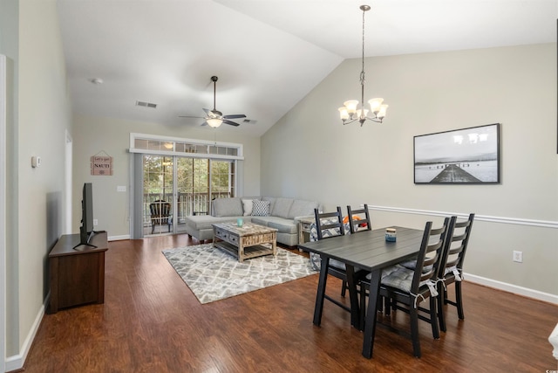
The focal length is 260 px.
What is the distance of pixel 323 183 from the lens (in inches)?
217

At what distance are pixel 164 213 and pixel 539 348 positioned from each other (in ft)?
21.3

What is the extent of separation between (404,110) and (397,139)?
0.45m

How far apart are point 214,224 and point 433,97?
165 inches

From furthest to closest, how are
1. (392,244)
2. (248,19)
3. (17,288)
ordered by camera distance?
1. (248,19)
2. (392,244)
3. (17,288)

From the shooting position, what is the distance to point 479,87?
10.7ft

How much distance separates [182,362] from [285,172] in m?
5.18

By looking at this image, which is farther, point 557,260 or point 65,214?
point 65,214

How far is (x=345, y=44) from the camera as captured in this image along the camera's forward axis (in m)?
4.11

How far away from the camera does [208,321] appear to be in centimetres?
244

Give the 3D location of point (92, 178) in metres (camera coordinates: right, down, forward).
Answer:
(-3.93, -0.17, 5.44)

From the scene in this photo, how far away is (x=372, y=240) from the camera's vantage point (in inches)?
101

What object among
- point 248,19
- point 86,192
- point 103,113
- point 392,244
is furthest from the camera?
point 103,113

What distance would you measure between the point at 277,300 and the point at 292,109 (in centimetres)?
475

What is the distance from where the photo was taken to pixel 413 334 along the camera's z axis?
6.42ft

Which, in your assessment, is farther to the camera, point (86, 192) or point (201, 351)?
point (86, 192)

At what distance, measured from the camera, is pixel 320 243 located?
246 centimetres

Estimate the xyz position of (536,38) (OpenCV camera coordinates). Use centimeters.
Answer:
(276, -158, 276)

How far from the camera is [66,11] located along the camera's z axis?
3.21 meters

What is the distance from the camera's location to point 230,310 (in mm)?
2652

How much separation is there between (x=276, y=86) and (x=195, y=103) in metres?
1.78

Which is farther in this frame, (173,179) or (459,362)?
(173,179)

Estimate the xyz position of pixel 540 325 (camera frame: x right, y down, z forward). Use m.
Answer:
(2.40, 1.28, 2.37)
